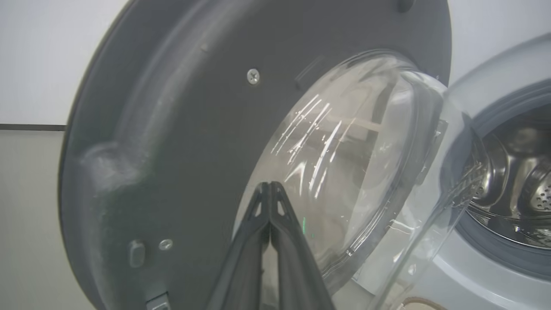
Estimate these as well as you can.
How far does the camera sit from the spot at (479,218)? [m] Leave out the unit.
0.370
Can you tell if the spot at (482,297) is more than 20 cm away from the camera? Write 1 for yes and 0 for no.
1
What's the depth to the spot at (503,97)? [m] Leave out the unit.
0.287
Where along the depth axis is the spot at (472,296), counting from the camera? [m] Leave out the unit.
0.390
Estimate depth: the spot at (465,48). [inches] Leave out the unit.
11.3
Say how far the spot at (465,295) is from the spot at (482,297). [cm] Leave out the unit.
2.8
